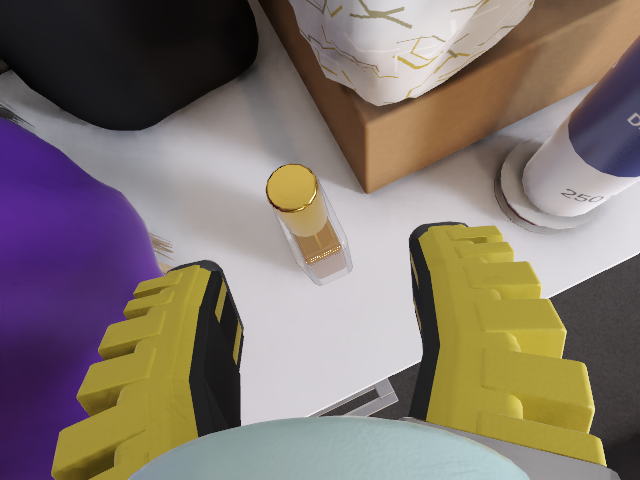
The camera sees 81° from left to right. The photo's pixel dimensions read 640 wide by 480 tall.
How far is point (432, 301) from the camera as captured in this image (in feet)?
0.28

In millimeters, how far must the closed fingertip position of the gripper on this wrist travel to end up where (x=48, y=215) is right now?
99

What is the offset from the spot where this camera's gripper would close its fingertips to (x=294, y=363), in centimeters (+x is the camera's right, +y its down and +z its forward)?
(-1.9, 7.1, 15.6)

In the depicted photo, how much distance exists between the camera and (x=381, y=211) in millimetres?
295

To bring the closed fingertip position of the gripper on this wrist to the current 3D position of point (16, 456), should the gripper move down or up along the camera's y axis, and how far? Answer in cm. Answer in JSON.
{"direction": "down", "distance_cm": 4.7}

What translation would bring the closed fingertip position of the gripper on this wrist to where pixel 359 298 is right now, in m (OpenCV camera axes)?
(0.029, 0.024, 0.163)

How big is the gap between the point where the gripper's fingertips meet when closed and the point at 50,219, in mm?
98

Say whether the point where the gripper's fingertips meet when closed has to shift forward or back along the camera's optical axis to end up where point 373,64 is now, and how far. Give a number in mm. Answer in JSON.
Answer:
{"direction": "forward", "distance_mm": 46}

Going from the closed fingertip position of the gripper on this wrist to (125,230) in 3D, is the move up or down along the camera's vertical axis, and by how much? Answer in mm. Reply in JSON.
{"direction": "up", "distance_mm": 23}

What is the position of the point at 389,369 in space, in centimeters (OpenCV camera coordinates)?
(4.9, 9.1, 26.4)

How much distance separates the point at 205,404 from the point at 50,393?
8.6 cm

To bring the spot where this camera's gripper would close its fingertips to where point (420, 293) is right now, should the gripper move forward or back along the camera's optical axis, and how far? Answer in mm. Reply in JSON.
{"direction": "back", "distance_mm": 27}

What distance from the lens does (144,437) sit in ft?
0.22

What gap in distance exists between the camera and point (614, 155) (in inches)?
7.28

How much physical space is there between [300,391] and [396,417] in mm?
853

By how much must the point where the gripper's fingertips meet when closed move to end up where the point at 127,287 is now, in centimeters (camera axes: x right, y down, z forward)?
(-8.2, 0.1, 4.2)

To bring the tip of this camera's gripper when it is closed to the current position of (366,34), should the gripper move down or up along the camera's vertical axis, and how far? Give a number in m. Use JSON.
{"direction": "up", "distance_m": 0.100}

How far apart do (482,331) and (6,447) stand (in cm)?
13.8

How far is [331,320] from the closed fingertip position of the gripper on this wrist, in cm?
16.6

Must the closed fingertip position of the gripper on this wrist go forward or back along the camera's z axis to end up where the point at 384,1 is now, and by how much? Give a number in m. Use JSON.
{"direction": "forward", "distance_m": 0.024}
